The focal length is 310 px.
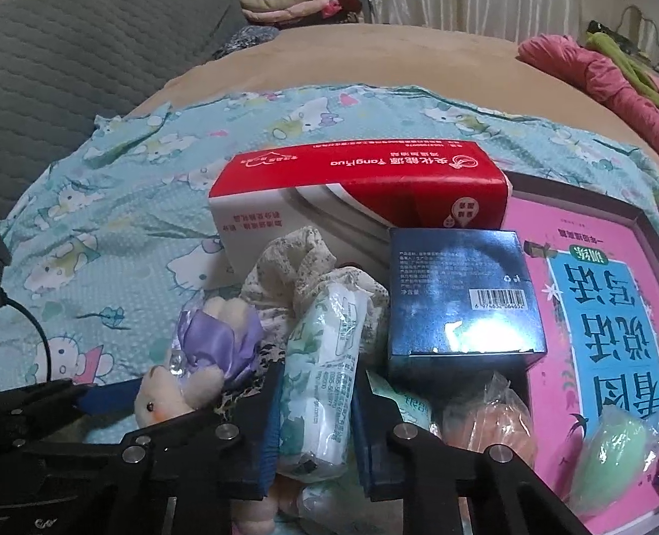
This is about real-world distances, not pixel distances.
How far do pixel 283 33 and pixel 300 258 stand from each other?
1534mm

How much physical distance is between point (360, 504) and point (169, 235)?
27.9 centimetres

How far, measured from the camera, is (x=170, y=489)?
53mm

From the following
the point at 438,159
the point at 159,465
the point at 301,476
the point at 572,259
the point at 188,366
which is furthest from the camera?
the point at 572,259

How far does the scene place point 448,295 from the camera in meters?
0.133

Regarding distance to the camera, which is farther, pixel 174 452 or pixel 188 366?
pixel 188 366

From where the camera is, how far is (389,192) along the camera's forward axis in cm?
16.1

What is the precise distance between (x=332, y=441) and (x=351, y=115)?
0.430m

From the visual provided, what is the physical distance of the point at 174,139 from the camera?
0.436 metres

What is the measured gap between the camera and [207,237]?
0.268 metres

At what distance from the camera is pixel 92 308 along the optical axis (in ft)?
0.714

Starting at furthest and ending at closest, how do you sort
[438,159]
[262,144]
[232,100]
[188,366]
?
1. [232,100]
2. [262,144]
3. [438,159]
4. [188,366]

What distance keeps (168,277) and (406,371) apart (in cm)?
20.5

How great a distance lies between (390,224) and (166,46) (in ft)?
3.629

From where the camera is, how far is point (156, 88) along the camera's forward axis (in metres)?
0.744

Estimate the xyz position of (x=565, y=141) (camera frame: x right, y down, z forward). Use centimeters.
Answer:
(37.4, -20.7, 36.1)

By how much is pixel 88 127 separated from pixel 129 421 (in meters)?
0.734

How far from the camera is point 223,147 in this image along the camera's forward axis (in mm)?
388

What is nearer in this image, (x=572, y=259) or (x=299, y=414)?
(x=299, y=414)

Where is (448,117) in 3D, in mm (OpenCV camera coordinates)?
(174, -222, 398)

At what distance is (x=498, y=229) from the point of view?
0.166 metres

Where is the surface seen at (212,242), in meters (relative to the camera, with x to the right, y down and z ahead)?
(-0.104, -0.023, 0.265)

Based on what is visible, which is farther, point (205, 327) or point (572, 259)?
point (572, 259)
